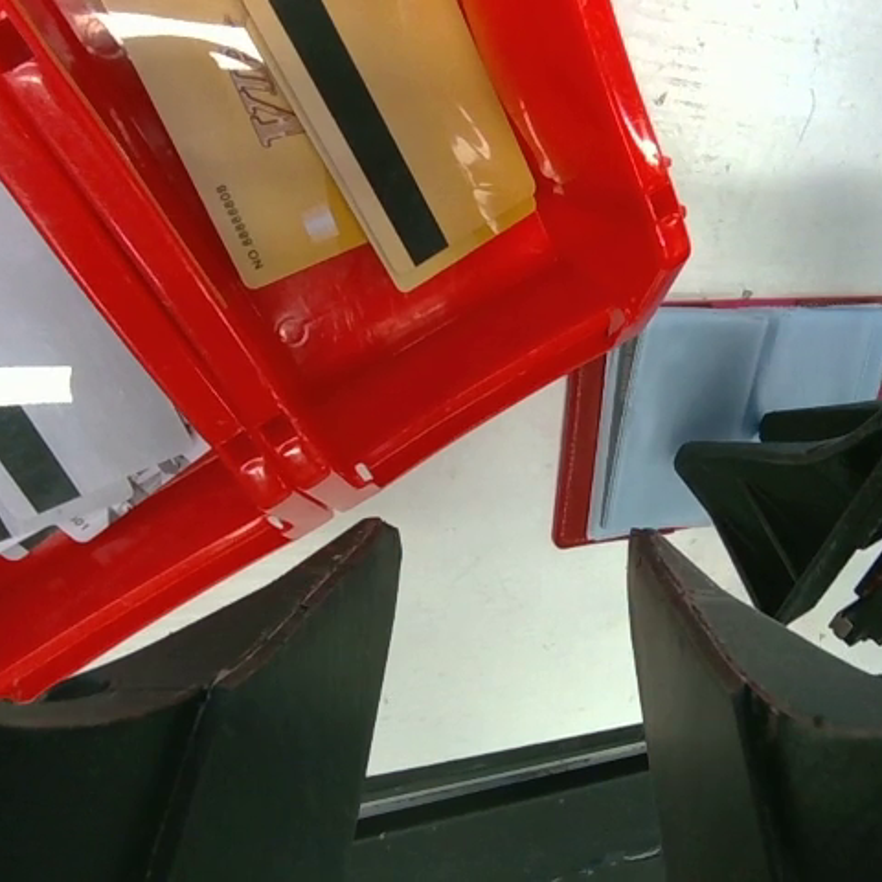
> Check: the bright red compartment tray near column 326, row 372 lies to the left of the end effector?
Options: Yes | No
Yes
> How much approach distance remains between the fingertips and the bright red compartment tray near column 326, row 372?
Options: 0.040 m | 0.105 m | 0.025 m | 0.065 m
0.105 m
